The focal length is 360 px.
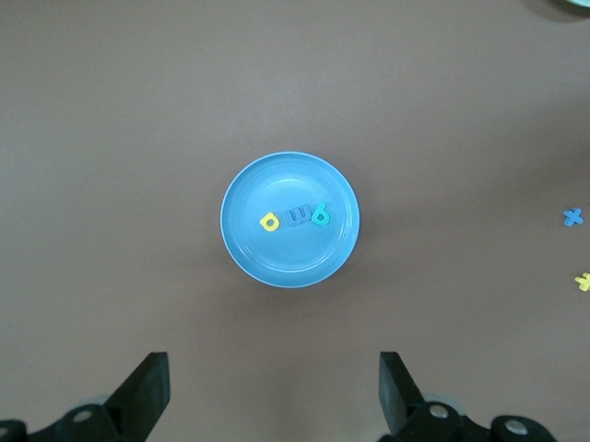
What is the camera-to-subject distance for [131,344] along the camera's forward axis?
566 millimetres

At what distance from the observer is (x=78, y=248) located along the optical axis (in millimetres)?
536

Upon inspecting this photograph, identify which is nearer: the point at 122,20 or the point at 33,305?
the point at 122,20

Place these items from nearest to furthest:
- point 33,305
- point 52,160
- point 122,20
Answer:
point 122,20 → point 52,160 → point 33,305

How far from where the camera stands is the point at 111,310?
0.555 meters

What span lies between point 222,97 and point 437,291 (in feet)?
1.431

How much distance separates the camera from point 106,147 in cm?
51.0

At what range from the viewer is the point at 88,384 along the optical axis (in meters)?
0.577

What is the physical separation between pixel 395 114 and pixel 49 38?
48.7cm

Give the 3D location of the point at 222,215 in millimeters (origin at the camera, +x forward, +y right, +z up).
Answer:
(506, -106, 14)

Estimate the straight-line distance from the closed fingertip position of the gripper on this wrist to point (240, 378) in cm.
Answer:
46.5

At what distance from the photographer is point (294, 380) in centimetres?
58.3

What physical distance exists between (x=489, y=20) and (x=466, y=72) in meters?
0.072

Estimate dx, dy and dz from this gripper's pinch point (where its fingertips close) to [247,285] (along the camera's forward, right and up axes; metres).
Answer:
(0.388, -0.067, -0.032)

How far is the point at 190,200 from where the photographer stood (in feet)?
1.727

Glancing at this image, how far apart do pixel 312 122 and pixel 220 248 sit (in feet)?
0.753

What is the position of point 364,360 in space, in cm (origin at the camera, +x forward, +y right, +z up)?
(57.9, 10.8, -22.0)

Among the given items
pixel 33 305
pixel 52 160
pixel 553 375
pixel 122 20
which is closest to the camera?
pixel 122 20

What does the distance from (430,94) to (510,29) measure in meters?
0.137

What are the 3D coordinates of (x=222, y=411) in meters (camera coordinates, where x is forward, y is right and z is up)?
(0.591, -0.125, -0.310)

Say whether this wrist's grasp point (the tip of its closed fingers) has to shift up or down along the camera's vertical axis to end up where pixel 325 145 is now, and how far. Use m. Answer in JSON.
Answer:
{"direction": "up", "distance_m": 0.177}

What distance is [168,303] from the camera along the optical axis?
555mm

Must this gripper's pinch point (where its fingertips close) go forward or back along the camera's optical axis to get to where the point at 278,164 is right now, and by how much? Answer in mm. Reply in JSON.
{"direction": "forward", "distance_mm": 344}

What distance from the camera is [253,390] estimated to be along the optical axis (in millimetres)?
585

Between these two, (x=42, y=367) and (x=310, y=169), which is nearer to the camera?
(x=310, y=169)

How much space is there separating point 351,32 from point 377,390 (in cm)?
55.3

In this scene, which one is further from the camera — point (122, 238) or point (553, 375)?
point (553, 375)
